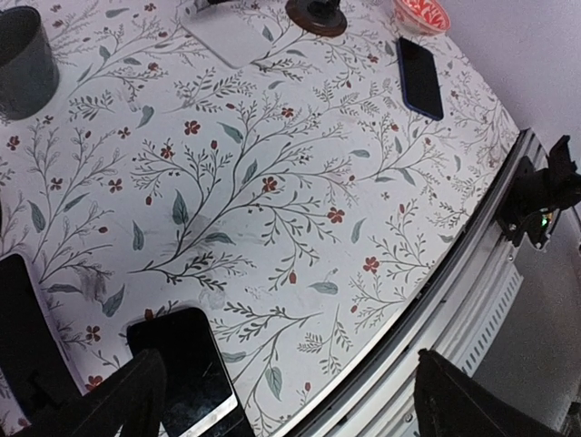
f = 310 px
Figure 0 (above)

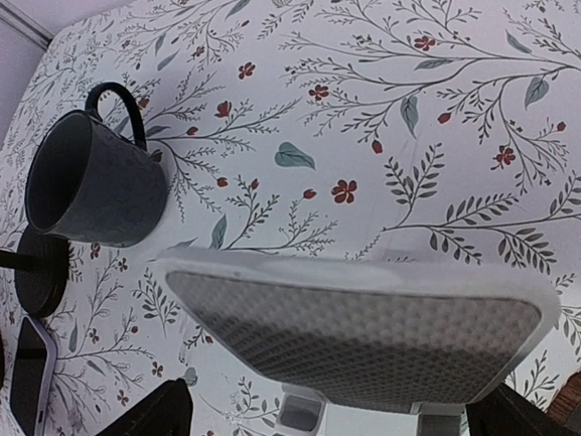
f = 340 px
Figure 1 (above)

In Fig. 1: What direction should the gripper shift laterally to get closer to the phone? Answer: Left
